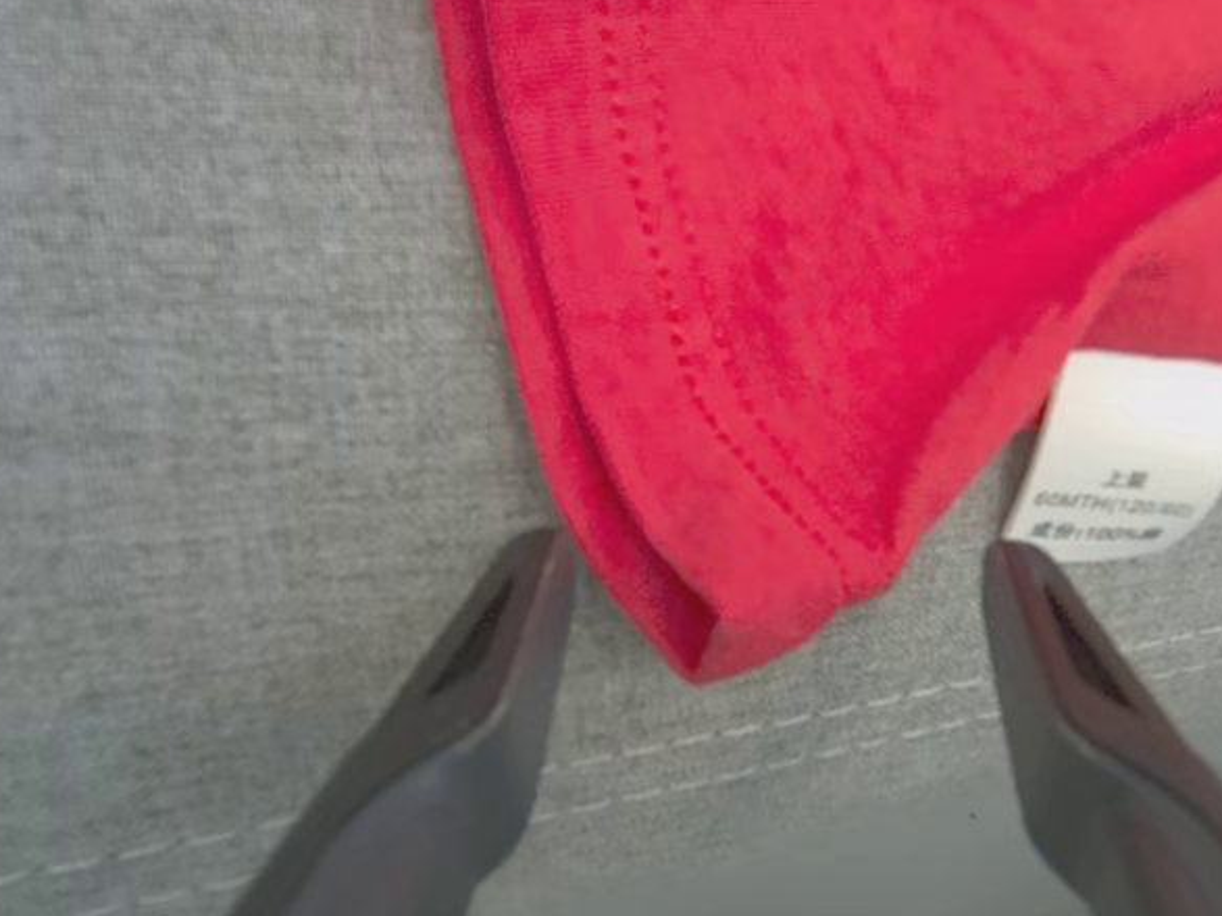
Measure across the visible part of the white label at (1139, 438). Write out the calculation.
Actual span ≈ 2.8 cm
Opposite edges: (1094, 563), (1169, 358)
Apparent span = √((1169 − 1094)² + (563 − 358)²) = 218 px
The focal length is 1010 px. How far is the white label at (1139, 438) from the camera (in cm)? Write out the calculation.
Distance from the camera = focal length × actual span ÷ apparent span = 1010 × 2.8 ÷ 218 = 13.0 cm
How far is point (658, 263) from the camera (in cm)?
10.3
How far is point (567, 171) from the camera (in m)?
0.099
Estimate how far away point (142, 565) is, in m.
0.093
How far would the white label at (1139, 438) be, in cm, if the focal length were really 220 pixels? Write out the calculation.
Distance from the camera = focal length × actual span ÷ apparent span = 220 × 2.8 ÷ 218 = 2.8 cm
